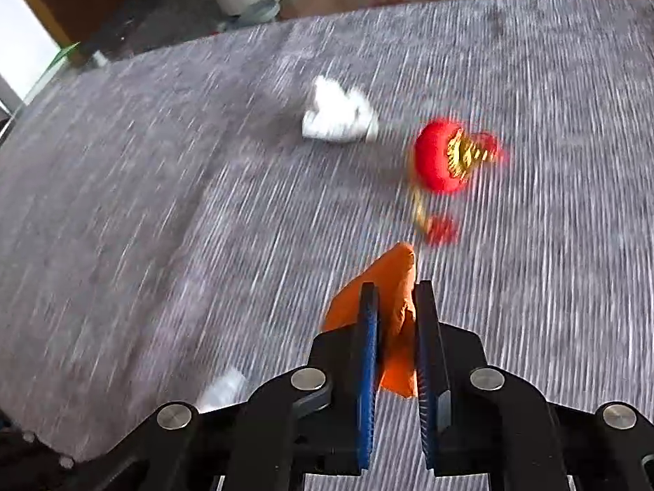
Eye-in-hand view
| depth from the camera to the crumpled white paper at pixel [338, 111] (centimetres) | 23.5 |
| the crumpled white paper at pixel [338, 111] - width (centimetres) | 4.4 |
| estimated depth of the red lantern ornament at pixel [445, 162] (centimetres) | 21.0 |
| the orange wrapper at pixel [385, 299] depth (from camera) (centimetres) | 11.4 |
